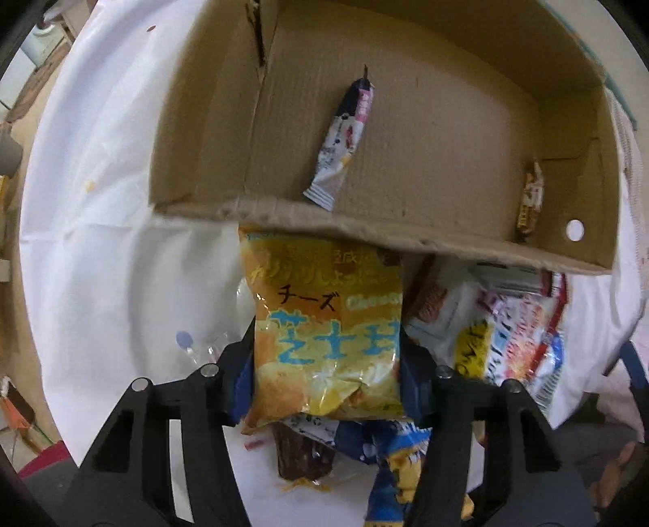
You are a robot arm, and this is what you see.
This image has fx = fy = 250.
<question>If you measured straight from point (420, 185) to point (441, 133) with a ruler, what would you get (centimeters)? Just the number.</question>
<answer>4.6</answer>
<question>What's the straight distance from point (376, 129) over to point (333, 136) (centimeters)? Just the number.</question>
<answer>3.1</answer>
<question>the depth at point (475, 93) (centimeters)? Just the number.</question>
<answer>14.5</answer>
<question>Point (275, 101) and point (420, 185): which of them is farther from the lens?</question>
<answer>point (420, 185)</answer>
<question>distance from point (275, 101) to point (340, 199) (centimeters)? Just the number.</question>
<answer>7.3</answer>
<question>How far away does point (333, 136) sit from the point where this was shot (centimeters)? Just the number.</question>
<answer>13.0</answer>
